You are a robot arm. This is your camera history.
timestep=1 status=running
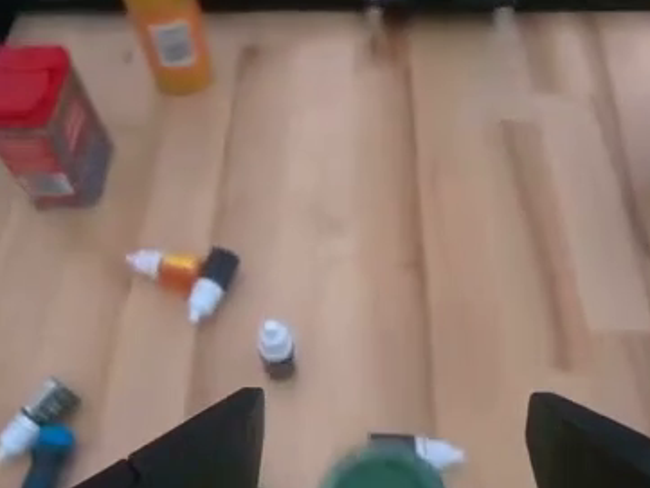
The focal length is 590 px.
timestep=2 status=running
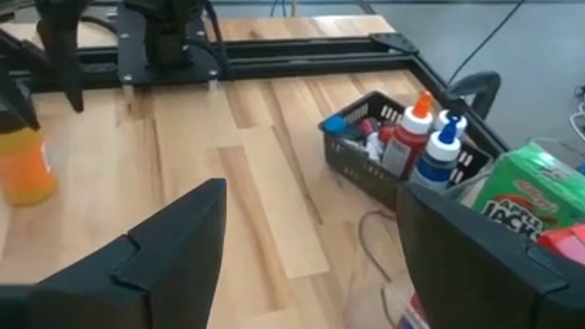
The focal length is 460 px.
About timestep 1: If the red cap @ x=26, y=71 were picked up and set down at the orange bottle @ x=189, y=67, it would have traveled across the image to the right.
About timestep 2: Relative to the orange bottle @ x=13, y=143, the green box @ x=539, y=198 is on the right in the image.
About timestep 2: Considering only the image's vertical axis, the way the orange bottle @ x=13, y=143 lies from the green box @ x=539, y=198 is up.
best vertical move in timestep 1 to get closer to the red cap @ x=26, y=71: up
